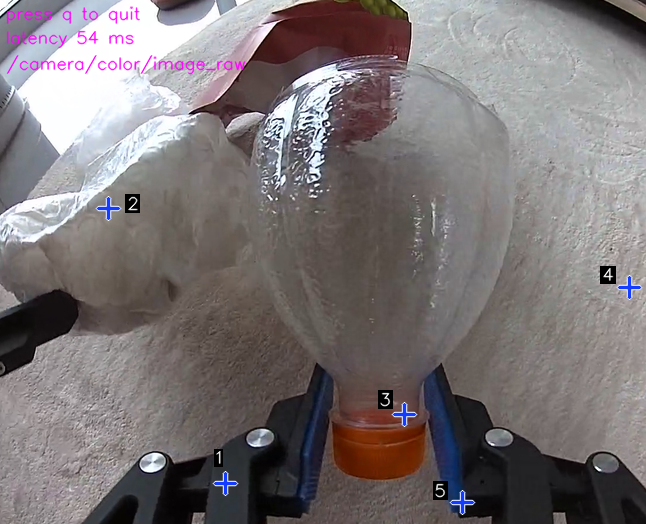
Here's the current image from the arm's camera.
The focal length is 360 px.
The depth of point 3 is 9.4 cm.
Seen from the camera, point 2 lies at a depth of 10.2 cm.
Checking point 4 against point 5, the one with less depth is point 5.
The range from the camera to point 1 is 6.2 cm.
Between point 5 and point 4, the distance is 19.7 cm.
